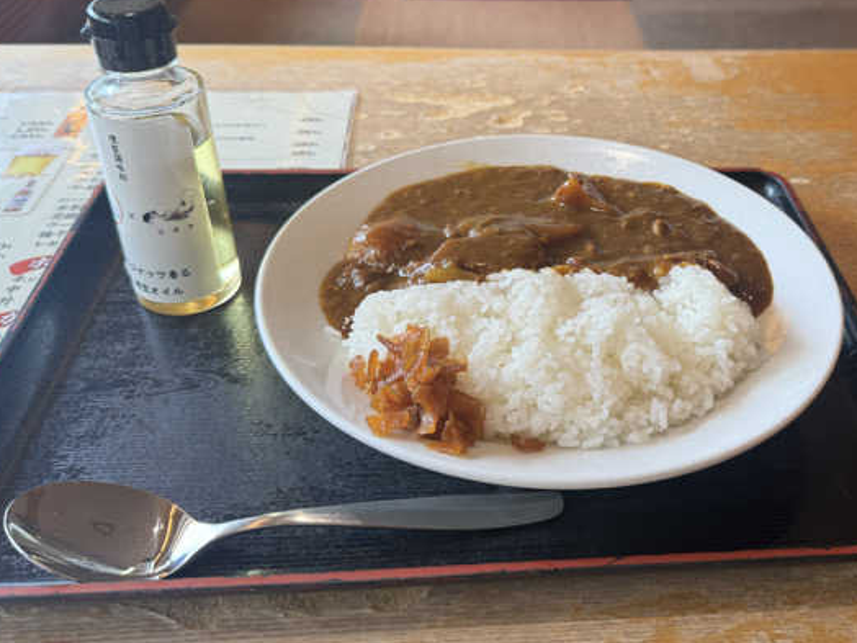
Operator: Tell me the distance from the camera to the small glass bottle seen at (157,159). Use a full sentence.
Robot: The small glass bottle seen at (157,159) sits 46.8 cm from the camera.
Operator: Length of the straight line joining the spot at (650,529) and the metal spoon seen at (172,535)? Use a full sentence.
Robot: The distance from the spot at (650,529) to the metal spoon seen at (172,535) is 16.2 cm.
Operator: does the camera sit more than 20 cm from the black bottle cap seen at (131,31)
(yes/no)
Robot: yes
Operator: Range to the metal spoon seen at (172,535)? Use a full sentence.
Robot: Looking through the camera, the metal spoon seen at (172,535) is about 39.4 cm away.
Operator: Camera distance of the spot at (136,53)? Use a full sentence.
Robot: Measured from the camera, the spot at (136,53) is 42.9 cm away.
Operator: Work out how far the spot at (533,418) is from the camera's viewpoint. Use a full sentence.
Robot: The spot at (533,418) appears at a camera distance of 41.7 cm.
